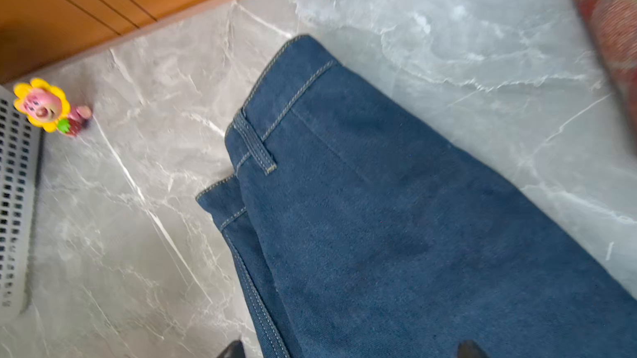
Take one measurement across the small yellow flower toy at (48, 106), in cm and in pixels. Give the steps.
Physical size ≈ 5.2 cm
Edge pixels: (36, 125), (61, 89)
Apparent size = sqrt((61 - 36)^2 + (125 - 89)^2) = 44 px
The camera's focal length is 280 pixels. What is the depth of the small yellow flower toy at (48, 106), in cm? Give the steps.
Distance = focal length * physical size / apparent size = 280 * 5.2 / 44 = 33.1 cm
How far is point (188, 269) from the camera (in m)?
0.291
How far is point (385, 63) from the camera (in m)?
0.256
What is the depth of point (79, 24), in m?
0.400
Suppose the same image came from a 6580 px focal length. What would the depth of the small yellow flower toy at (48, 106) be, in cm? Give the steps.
Distance = focal length * physical size / apparent size = 6580 * 5.2 / 44 = 777.6 cm
